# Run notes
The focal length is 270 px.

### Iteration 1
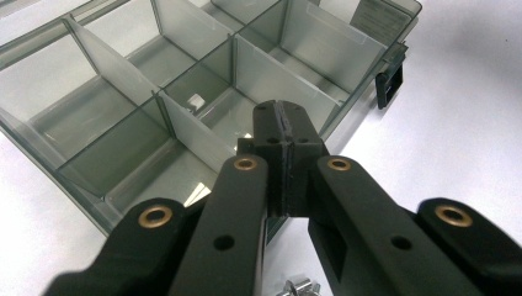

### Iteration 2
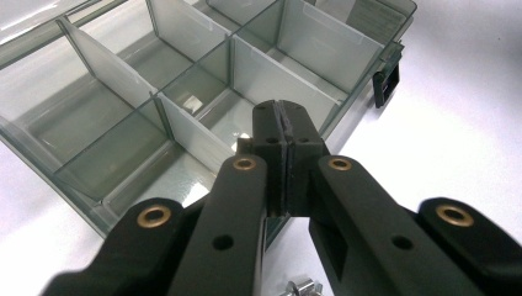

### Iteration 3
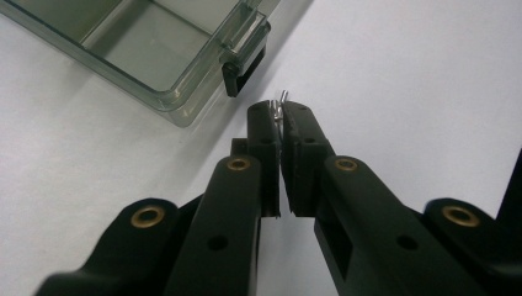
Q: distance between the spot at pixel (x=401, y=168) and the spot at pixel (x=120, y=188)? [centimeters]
12.7

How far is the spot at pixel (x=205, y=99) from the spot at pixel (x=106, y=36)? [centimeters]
6.2

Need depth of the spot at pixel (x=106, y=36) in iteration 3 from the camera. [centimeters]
12.6

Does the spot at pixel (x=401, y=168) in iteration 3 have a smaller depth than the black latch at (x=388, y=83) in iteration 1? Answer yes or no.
Yes.

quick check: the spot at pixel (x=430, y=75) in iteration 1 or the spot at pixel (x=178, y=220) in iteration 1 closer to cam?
spot at pixel (x=178, y=220) in iteration 1

